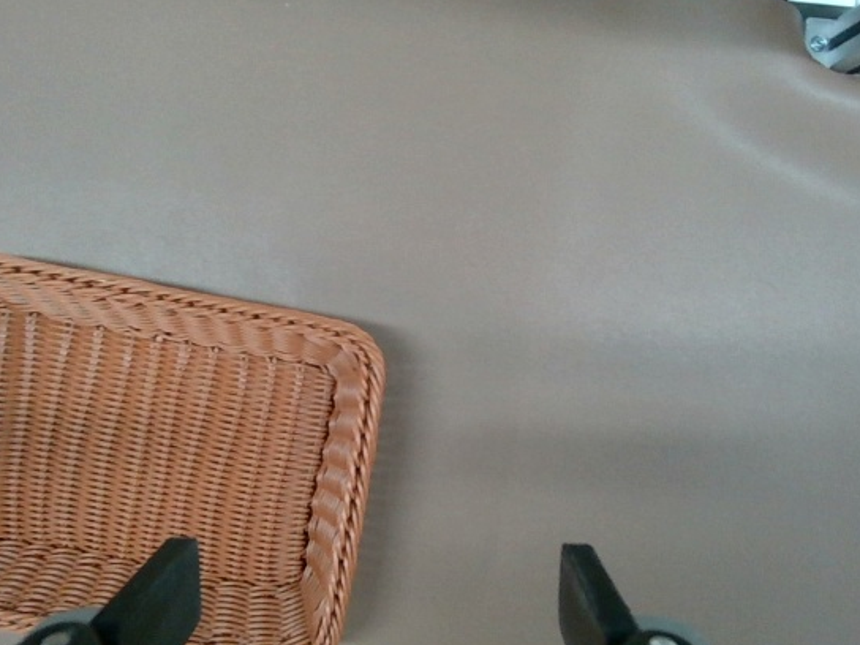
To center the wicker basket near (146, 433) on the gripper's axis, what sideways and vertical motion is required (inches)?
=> left by 7.7; down by 1.2
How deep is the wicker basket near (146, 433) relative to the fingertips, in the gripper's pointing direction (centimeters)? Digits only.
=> 29.4
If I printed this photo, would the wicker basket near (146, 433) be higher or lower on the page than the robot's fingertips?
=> higher
